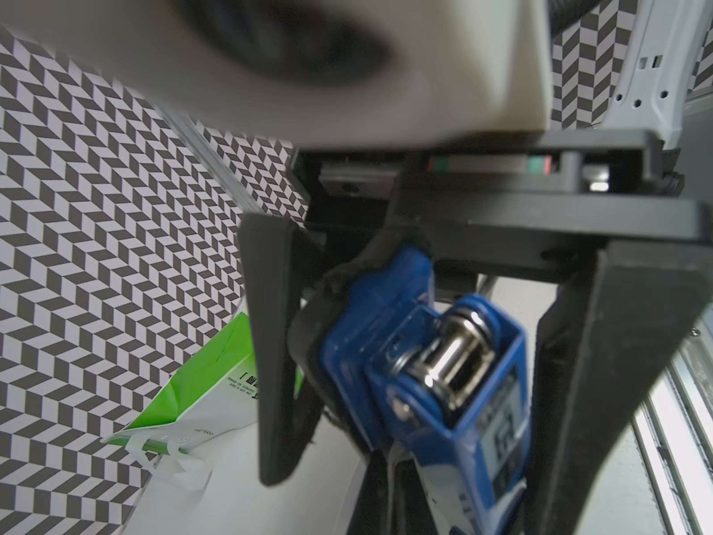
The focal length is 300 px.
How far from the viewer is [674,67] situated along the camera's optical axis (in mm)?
255

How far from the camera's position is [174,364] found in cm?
61.0

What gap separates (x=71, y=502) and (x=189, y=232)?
0.465 m

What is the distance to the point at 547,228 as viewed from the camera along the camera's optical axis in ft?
0.200

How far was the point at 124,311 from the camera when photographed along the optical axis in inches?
22.08

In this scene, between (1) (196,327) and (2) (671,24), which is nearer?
(2) (671,24)

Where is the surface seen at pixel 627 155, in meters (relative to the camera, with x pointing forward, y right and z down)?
(0.067, 0.063, -0.024)

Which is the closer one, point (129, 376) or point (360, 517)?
point (360, 517)

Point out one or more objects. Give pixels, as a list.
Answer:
- pale printed slip (442, 487)
- blue-black stapler (431, 371)

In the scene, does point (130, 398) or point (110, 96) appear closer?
point (130, 398)

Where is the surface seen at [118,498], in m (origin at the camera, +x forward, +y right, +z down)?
(0.499, -0.392, 0.357)

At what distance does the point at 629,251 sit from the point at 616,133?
3.2 centimetres

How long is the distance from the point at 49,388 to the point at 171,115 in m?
0.523

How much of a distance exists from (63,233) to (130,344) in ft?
0.639

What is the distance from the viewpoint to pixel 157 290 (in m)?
0.612

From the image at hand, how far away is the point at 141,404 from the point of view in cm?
55.0

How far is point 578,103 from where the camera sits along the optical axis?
531mm

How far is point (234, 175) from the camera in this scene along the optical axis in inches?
31.71
